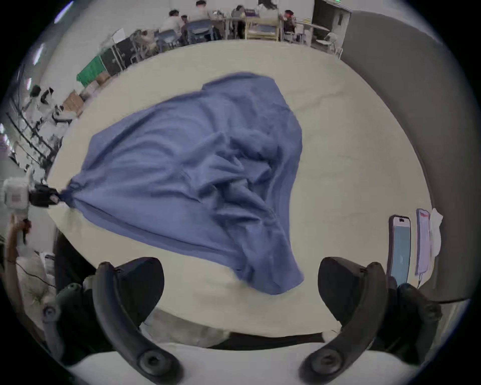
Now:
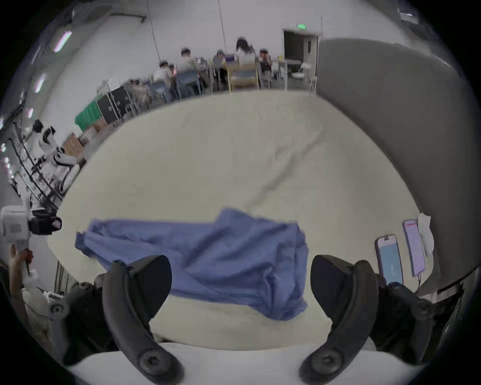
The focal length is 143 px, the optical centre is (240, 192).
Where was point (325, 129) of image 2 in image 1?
[346, 88]
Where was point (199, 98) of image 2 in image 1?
[212, 43]
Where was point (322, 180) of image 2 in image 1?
[338, 132]
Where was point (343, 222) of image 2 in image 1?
[356, 184]
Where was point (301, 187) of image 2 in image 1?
[312, 133]
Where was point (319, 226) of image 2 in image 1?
[329, 181]
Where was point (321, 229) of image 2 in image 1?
[331, 185]
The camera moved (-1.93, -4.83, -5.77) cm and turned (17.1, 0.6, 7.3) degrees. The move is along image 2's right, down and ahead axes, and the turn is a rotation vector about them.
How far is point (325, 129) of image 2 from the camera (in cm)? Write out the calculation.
Match in image 1: (346, 88)
Lens distortion: too large to triangulate
Depth ~ 51.8 cm
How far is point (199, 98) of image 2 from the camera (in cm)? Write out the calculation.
Match in image 1: (212, 43)
Lens distortion: too large to triangulate
Depth ~ 104.0 cm
